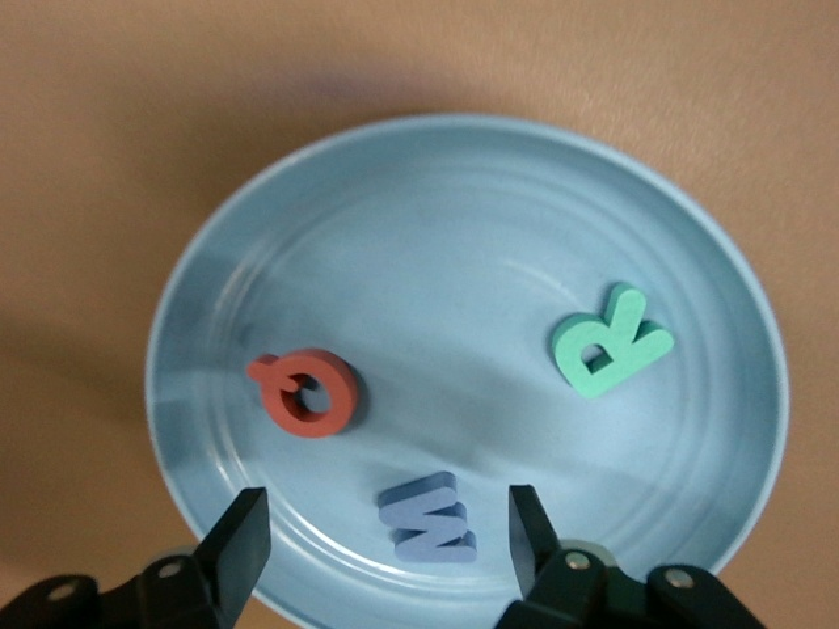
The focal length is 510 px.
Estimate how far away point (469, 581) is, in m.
0.20
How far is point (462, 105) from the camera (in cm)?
14.7
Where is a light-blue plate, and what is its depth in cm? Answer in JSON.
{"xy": [458, 249], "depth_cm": 15.8}
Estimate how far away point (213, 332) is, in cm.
16.7
